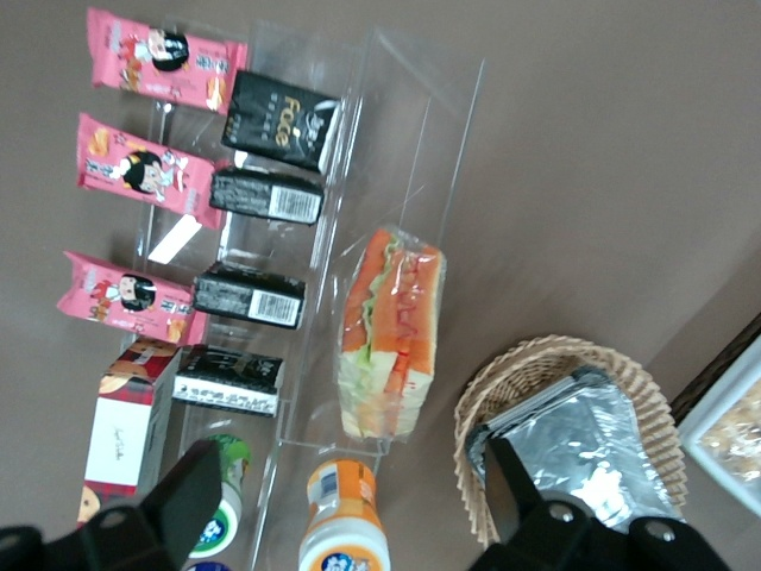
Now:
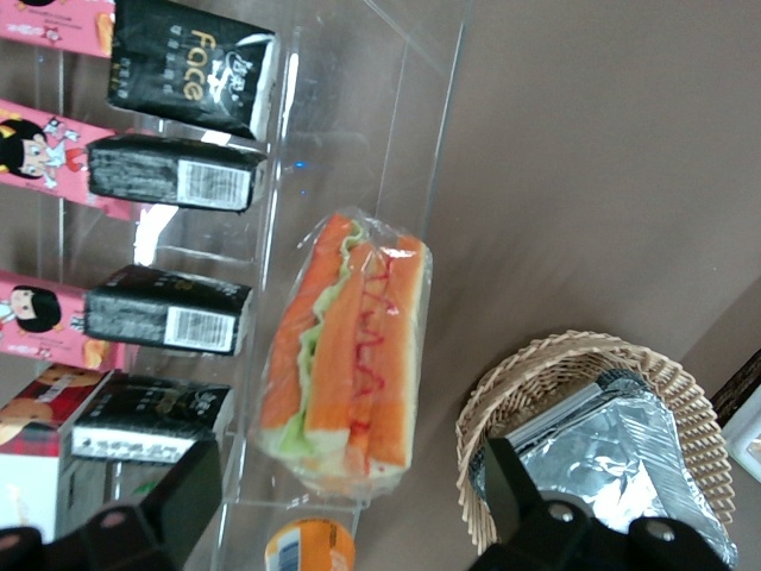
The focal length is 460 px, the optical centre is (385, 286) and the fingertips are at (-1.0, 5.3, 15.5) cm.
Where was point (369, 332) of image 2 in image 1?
[406, 304]
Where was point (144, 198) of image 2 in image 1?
[246, 211]
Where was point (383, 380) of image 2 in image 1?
[416, 329]
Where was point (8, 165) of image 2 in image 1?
[131, 183]
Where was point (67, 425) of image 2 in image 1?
[159, 380]
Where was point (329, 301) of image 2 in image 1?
[380, 284]
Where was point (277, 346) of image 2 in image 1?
[347, 309]
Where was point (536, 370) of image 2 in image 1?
[522, 363]
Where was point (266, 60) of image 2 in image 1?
[333, 118]
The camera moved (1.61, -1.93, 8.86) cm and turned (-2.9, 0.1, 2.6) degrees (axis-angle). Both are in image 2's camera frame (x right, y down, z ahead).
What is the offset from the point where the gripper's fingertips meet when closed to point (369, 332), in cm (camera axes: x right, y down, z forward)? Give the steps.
Same point in image 1: (406, 304)
Lens distortion: small
With the camera's turn undone = (406, 304) rotated by (2.9, -0.1, -2.6) degrees = (405, 280)
Disparity in y = 280 − 332 = -52 px
Pixels from centre = 280 − 286 = -6 px
Depth = (focal length × move down − pixels from centre × move ahead) / disparity = (460 × (-1.93) − (-6) × 8.86) / (-52) = (-887.8 − (-53.16)) / (-52) = -834.64 / (-52) = 16.1 cm
Right of the camera = (x − centre x) × depth / focal length = (369 − 385) × 16.1 / 460 = -0.6 cm
Down from the camera = (y − centre y) × depth / focal length = (332 − 286) × 16.1 / 460 = 1.6 cm
From the fingertips = (right, down, depth) − fingertips = (-0.6, 1.6, 16.1) − (-1.0, 5.3, 15.5) = (0.4, -3.7, 0.6) cm
Between the fingers? no
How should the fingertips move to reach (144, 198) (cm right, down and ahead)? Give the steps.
Same point in image 1: (246, 211)
Lens distortion: small
With the camera's turn undone = (246, 211) rotated by (2.9, -0.1, -2.6) degrees = (240, 193)
Disparity in x = 240 − 144 = 96 px
Pixels from centre = 240 − 385 = -145 px
Depth = (focal length × move right − pixels from centre × move ahead) / disparity = (460 × 1.61 − (-145) × 8.86) / 96 = (740.6 − (-1284.7)) / 96 = 2025.3 / 96 = 21.1 cm
Right of the camera = (x − centre x) × depth / focal length = (144 − 385) × 21.1 / 460 = -11.1 cm
Down from the camera = (y − centre y) × depth / focal length = (198 − 286) × 21.1 / 460 = -4.0 cm
From the fingertips = (right, down, depth) − fingertips = (-11.1, -4.0, 21.1) − (-1.0, 5.3, 15.5) = (-10.1, -9.3, 5.6) cm
Between the fingers? no
